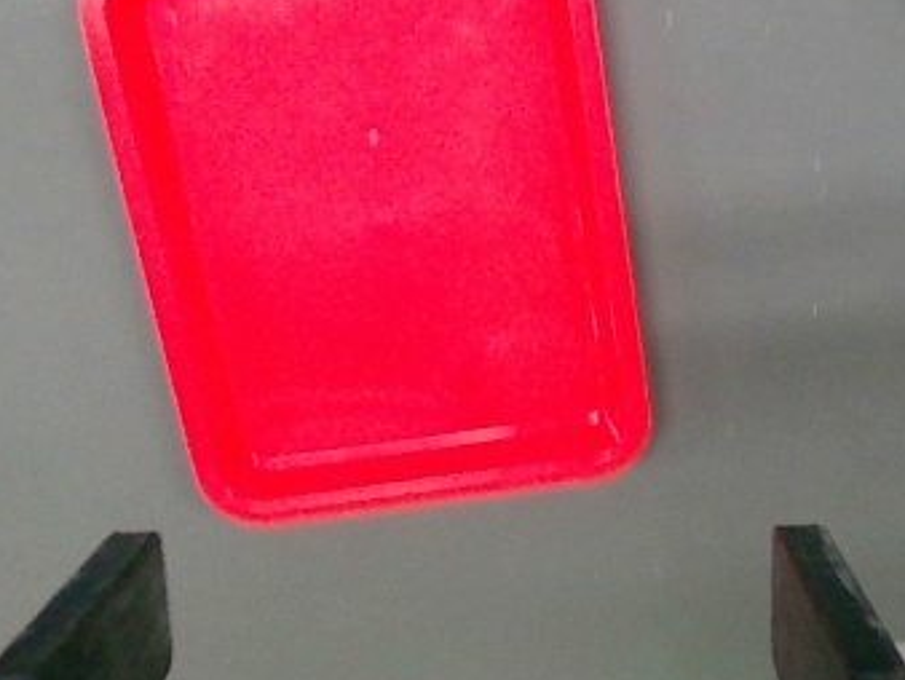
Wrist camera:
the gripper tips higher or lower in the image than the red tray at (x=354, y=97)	Lower.
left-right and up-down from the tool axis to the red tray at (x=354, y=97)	9 centimeters left; 8 centimeters up.
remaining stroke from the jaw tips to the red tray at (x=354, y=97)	42 centimeters.
